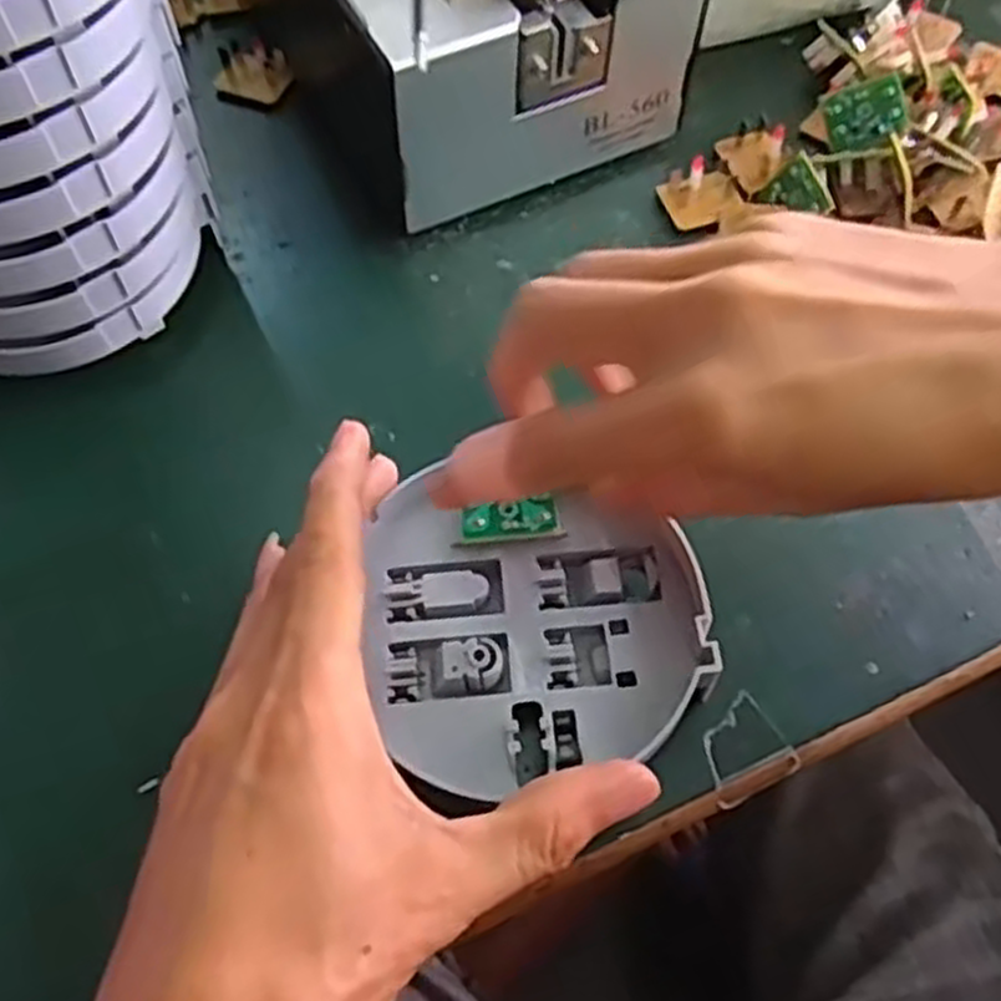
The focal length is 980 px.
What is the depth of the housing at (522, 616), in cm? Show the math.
Endpoints: (362, 651), (722, 653)
True span ~ 10.2 cm
Apparent span = sqrt((722 - 362)**2 + (653 - 651)**2) = 360 px
Depth = focal length * true span / apparent span = 980 * 10.2 / 360 = 27.8 cm
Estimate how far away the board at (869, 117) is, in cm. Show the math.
Endpoints: (824, 124), (906, 102)
True span ~ 3.4 cm
Apparent span = sqrt((906 - 824)**2 + (124 - 102)**2) = 85 px
Depth = focal length * true span / apparent span = 980 * 3.4 / 85 = 39.2 cm
